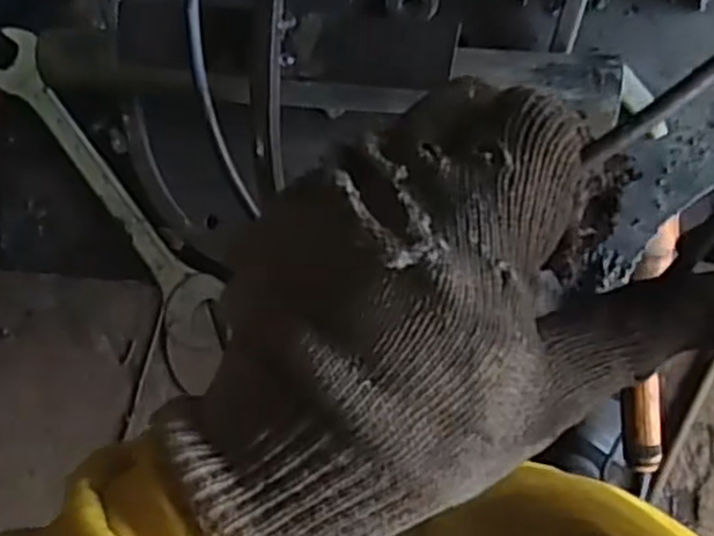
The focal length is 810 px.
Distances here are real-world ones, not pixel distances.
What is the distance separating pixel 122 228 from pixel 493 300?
0.30 metres

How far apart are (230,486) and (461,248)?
3.35 inches

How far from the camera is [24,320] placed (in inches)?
54.10

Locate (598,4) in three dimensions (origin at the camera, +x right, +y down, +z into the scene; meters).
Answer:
(0.123, -0.134, 0.417)

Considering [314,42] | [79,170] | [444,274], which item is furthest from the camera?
[79,170]

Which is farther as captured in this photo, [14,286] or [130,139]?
[14,286]

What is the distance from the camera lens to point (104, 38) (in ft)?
1.47

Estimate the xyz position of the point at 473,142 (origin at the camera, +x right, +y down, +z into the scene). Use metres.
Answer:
(0.027, -0.029, 0.187)

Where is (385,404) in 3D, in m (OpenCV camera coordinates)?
(0.007, 0.032, 0.191)

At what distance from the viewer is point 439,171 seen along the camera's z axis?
7.37 inches

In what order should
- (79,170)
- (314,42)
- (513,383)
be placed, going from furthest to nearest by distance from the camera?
(79,170) → (314,42) → (513,383)

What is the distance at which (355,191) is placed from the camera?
7.55 inches

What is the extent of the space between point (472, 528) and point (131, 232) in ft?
0.81

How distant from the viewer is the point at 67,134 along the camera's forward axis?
451 millimetres

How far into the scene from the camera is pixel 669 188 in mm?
399

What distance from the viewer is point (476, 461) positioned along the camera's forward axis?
0.672ft

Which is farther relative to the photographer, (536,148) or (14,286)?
(14,286)

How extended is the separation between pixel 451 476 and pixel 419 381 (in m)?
0.03

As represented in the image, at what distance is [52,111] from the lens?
45.3 centimetres

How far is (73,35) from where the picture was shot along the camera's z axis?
1.477 ft

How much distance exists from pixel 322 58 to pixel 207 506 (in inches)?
7.91

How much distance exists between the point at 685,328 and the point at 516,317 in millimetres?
55

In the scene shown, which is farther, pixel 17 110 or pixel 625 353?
pixel 17 110
